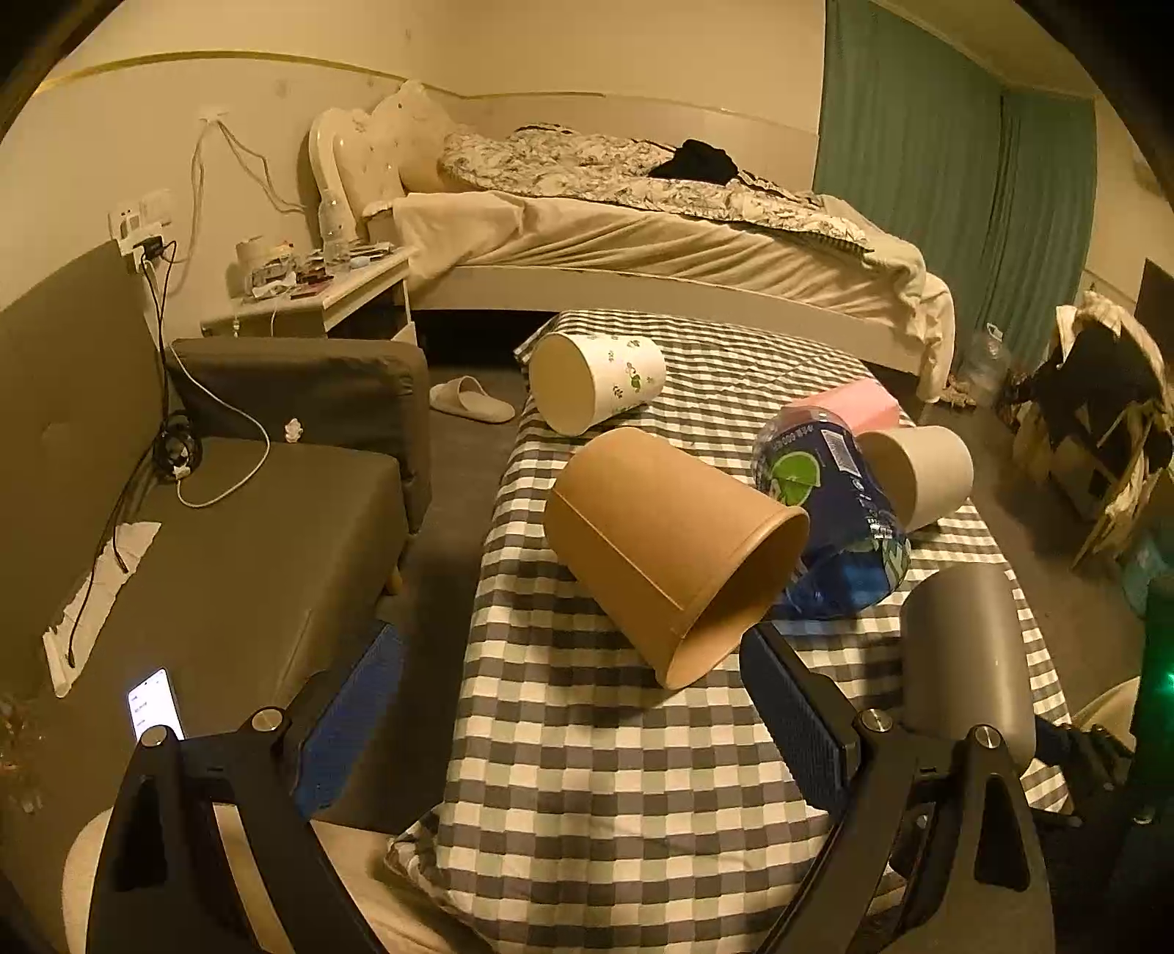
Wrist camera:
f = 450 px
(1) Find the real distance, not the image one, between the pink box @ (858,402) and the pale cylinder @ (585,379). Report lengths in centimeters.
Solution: 19.6 centimeters
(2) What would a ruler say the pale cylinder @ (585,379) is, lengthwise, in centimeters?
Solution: 9.5 centimeters
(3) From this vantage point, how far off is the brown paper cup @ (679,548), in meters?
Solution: 0.145 meters
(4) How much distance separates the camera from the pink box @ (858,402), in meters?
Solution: 0.270 meters
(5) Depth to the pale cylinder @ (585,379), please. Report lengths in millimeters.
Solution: 274 millimeters
